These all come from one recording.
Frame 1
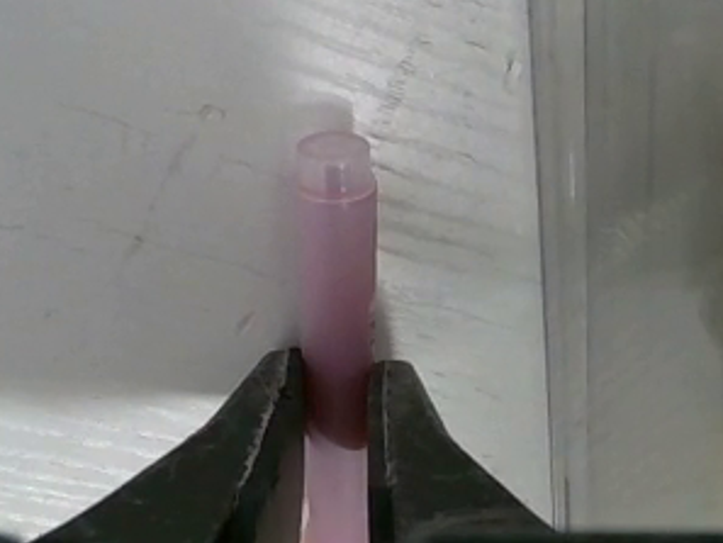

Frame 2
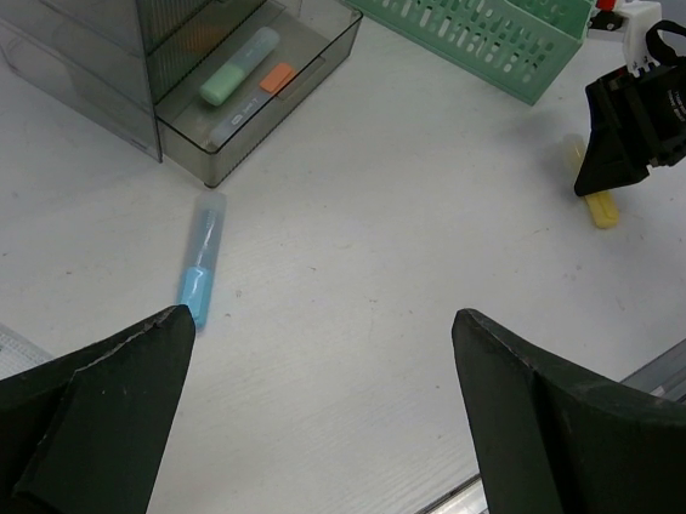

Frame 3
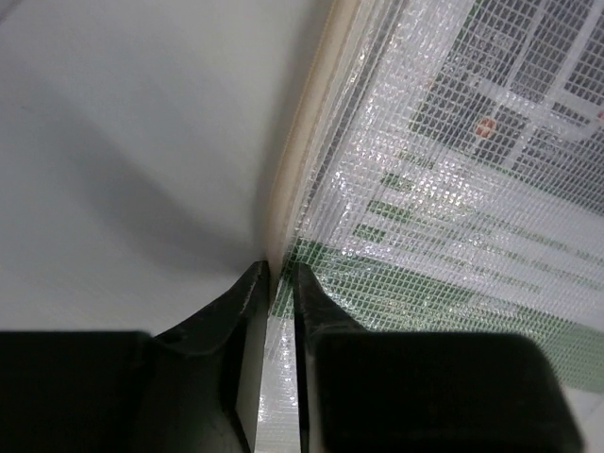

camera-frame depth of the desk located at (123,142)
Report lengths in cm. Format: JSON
{"estimate_cm": 12.0}
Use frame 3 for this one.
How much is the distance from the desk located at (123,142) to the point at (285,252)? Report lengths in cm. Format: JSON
{"estimate_cm": 6.8}
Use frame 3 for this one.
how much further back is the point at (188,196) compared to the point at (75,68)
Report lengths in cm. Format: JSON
{"estimate_cm": 2.2}
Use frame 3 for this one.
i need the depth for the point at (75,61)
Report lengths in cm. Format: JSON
{"estimate_cm": 10.8}
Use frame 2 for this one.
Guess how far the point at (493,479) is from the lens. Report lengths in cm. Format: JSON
{"estimate_cm": 11.0}
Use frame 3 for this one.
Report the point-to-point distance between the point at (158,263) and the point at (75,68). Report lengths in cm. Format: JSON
{"estimate_cm": 7.0}
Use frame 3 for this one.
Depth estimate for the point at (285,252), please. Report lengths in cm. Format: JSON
{"estimate_cm": 14.2}
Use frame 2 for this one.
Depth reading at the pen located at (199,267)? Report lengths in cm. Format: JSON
{"estimate_cm": 36.4}
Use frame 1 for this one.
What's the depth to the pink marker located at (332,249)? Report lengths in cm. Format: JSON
{"estimate_cm": 13.5}
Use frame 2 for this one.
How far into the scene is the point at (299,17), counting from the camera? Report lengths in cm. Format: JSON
{"estimate_cm": 53.3}
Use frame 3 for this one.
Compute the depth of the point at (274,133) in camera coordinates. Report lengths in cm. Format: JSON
{"estimate_cm": 12.6}
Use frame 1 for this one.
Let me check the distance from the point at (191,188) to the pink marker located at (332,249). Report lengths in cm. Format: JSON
{"estimate_cm": 2.1}
